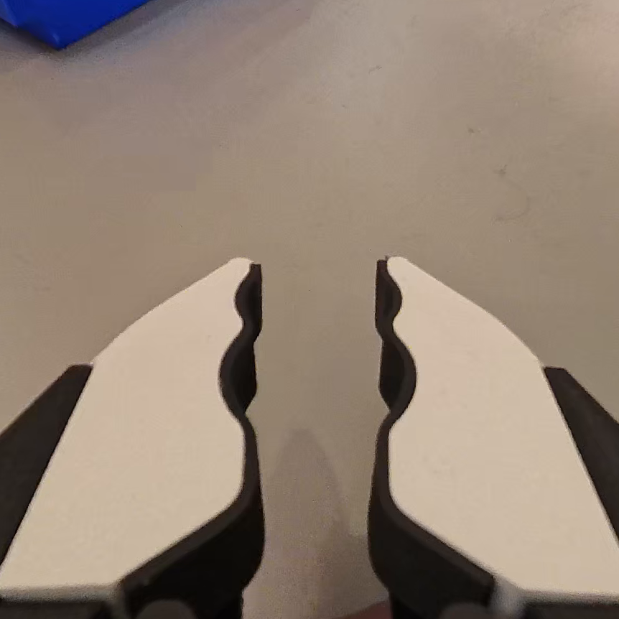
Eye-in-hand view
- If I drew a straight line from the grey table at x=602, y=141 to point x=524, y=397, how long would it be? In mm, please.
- 224mm
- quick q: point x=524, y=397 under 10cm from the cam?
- yes
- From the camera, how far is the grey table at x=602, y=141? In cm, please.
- 26cm
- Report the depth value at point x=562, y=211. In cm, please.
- 24cm
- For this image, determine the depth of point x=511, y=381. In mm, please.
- 90mm
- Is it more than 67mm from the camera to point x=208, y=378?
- yes
